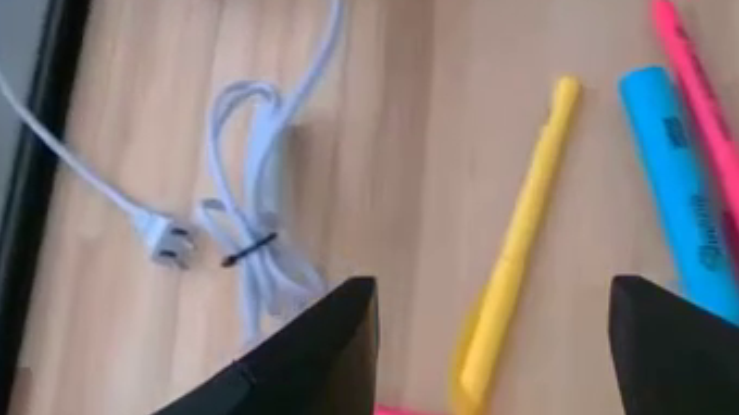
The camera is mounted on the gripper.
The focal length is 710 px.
the blue marker at (670, 155) left-right relation to gripper	right
fingertips → the yellow marker at (485, 324) (inches)	6.2
the blue marker at (670, 155) depth along approach from the gripper tips (inches)	5.2
